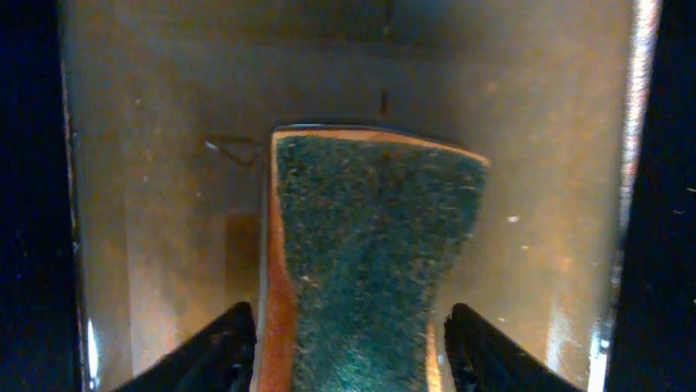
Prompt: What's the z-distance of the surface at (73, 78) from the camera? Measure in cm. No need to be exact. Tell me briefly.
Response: Along the camera's viewing axis, the surface at (73, 78) is 10 centimetres out.

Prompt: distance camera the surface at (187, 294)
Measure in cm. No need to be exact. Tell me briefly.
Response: In this image, the depth of the surface at (187, 294) is roughly 11 centimetres.

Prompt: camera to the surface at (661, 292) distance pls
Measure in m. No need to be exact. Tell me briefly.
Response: From where the picture was taken, the surface at (661, 292) is about 0.12 metres away.

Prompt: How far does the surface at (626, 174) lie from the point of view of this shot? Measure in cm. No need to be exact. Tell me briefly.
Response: From where the picture was taken, the surface at (626, 174) is about 12 centimetres away.

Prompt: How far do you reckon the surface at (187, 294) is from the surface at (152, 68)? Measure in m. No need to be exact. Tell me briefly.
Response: The 3D distance between the surface at (187, 294) and the surface at (152, 68) comes to 0.07 metres.

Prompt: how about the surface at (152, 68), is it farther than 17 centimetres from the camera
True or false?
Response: false

